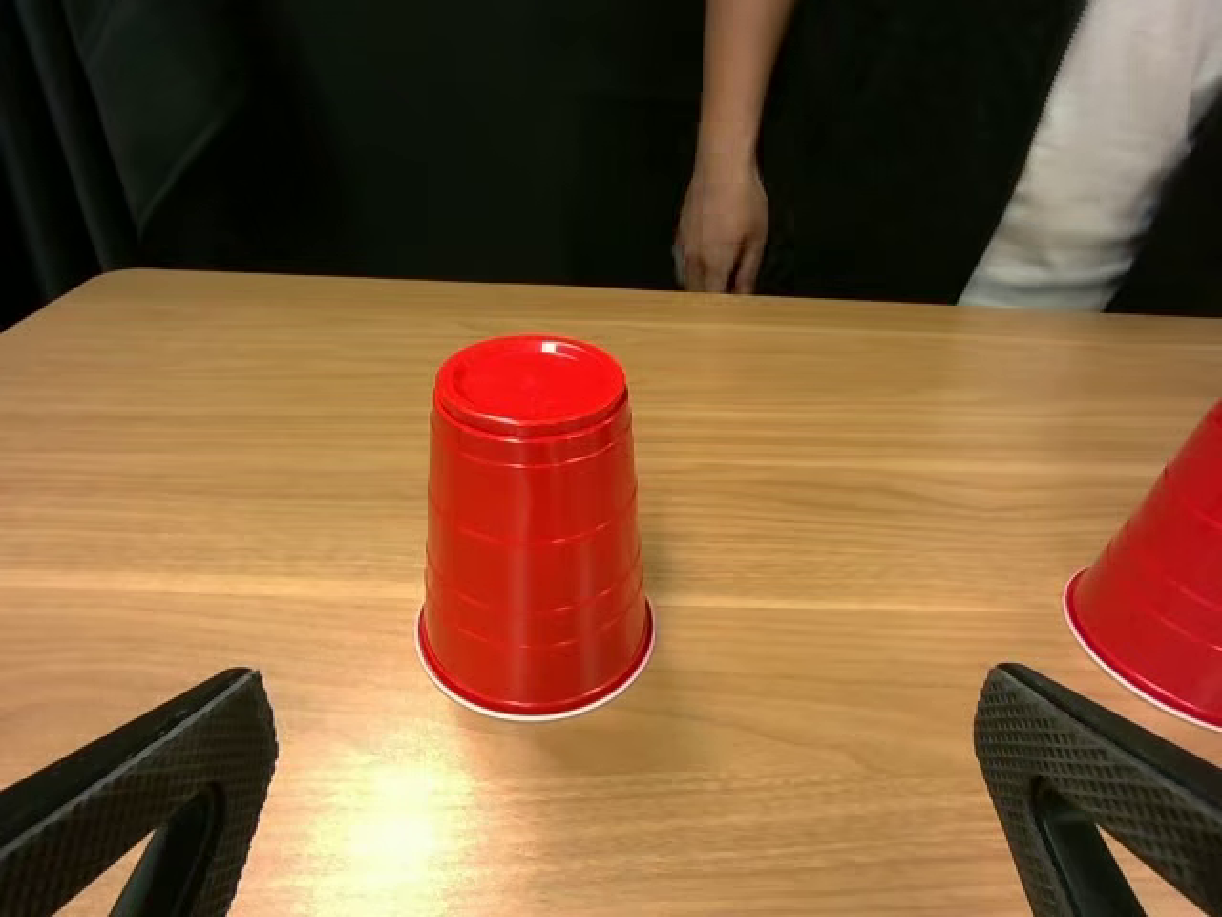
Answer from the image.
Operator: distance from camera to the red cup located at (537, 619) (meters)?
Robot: 0.248 m
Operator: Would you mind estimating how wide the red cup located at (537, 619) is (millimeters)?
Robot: 69 mm
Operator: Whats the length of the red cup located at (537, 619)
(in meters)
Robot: 0.135 m
